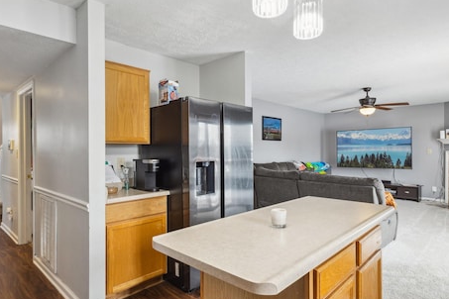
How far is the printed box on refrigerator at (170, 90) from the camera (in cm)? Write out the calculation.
Edges: (166, 79), (166, 103)
Real span ≈ 25.5 cm
Span in pixels = 103 − 79 = 24 px
Focal length ≈ 280 px
Depth = focal length × real span / span in pixels = 280 × 25.5 / 24 = 297.5 cm
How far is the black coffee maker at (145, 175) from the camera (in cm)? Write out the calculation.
Edges: (146, 158), (146, 191)
Real span ≈ 31.9 cm
Span in pixels = 191 − 158 = 33 px
Depth = focal length × real span / span in pixels = 280 × 31.9 / 33 = 270.7 cm
